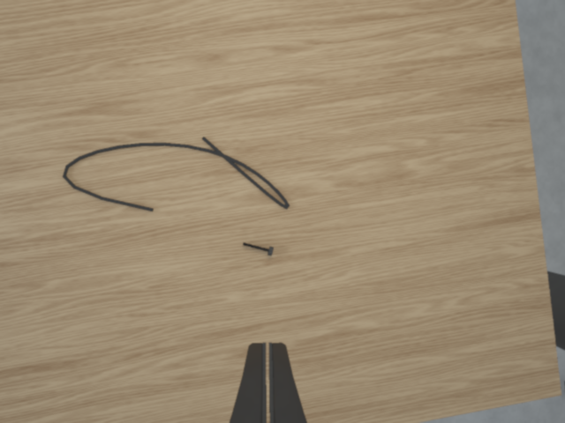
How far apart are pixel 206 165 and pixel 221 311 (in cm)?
14.9

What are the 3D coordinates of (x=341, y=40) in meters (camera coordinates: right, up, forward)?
(0.059, 0.173, 0.373)

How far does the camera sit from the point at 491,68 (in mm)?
390

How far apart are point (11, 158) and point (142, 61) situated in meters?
0.159

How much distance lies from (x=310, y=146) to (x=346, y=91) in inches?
2.64

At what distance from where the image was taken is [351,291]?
386mm

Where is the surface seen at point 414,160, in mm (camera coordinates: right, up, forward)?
(136, 52, 386)

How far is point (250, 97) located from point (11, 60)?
0.231 m

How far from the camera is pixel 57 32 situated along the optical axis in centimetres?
34.6

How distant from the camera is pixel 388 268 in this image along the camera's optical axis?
0.389 meters

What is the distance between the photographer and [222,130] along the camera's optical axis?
36.6cm

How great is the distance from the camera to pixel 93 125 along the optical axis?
35.3 cm

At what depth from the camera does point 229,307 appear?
0.374m

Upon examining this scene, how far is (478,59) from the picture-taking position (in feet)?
1.274
